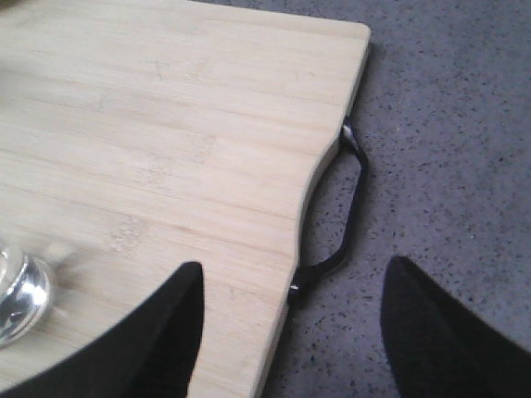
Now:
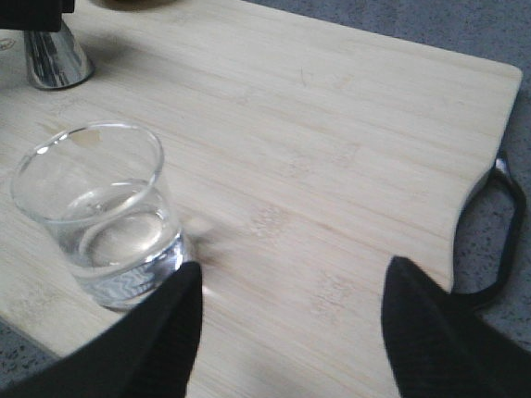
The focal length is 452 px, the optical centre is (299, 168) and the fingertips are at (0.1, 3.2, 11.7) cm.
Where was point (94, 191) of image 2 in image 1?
out of view
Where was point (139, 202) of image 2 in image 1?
out of view
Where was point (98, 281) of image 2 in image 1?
out of view
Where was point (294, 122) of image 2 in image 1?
[150, 122]
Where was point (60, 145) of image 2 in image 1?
out of view
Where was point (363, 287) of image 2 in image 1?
[216, 281]
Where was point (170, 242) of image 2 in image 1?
[18, 277]
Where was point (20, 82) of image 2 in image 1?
out of view
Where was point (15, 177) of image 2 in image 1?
out of view
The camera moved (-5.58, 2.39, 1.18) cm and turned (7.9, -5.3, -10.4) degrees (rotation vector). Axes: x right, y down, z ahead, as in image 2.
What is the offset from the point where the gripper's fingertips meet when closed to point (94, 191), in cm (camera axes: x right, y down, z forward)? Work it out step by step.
In image 1: out of view, so can't triangulate
Depth ≈ 18.1 cm
Right of the camera = (x - centre x) * depth / focal length = (94 - 299) * 18.1 / 452 = -8.2 cm
Down from the camera = (y - centre y) * depth / focal length = (191 - 168) * 18.1 / 452 = 0.9 cm
Offset = (right, down, depth) - fingertips = (-8.2, 0.9, 18.1) - (0.1, 3.2, 11.7) = (-8.3, -2.3, 6.4) cm
If I closed now, would that point be between the fingertips? no
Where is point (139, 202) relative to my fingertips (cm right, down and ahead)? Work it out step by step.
In image 1: out of view, so can't triangulate
Depth ≈ 14.8 cm
Right of the camera = (x - centre x) * depth / focal length = (139 - 299) * 14.8 / 452 = -5.2 cm
Down from the camera = (y - centre y) * depth / focal length = (202 - 168) * 14.8 / 452 = 1.1 cm
Offset = (right, down, depth) - fingertips = (-5.2, 1.1, 14.8) - (0.1, 3.2, 11.7) = (-5.3, -2.1, 3.1) cm
If I closed now, would that point be between the fingertips? no
